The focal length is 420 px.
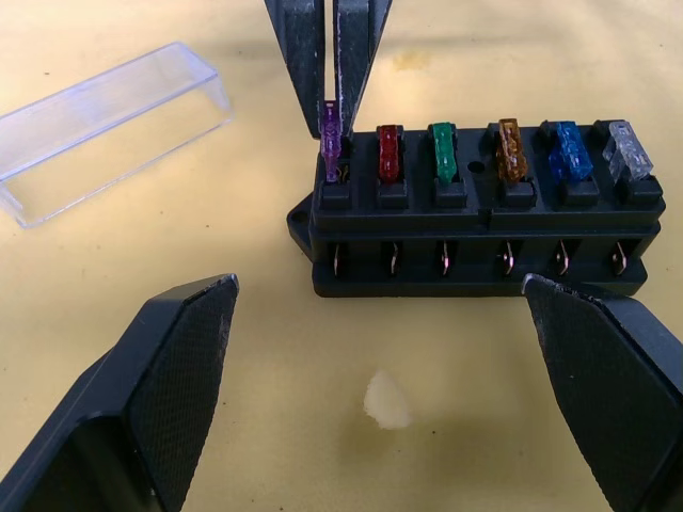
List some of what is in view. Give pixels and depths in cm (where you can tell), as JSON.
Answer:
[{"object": "clear cover", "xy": [108, 128]}, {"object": "purple fuse", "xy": [332, 140], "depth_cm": 11.0}, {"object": "pale crumb", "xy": [386, 398], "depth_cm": 10.8}]

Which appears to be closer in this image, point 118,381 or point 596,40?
point 118,381

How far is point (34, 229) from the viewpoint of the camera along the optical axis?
148mm

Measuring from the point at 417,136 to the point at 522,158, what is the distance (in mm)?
32

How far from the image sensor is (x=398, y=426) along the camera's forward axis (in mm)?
104

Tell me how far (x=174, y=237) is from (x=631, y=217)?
0.138 metres

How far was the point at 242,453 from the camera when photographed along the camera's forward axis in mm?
101

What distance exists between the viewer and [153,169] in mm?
164

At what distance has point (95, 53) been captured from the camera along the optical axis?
0.702 feet

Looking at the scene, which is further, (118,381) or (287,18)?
(287,18)

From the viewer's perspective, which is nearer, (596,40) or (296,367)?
(296,367)

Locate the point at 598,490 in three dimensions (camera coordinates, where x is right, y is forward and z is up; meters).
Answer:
(0.055, 0.089, -0.050)

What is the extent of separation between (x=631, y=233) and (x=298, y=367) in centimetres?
9.7

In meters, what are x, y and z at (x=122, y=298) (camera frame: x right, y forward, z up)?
(-0.068, 0.129, -0.013)

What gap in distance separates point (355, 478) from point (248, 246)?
77 millimetres

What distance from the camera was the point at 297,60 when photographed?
10.5cm

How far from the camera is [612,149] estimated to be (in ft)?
0.382

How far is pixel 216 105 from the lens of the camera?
0.183 metres
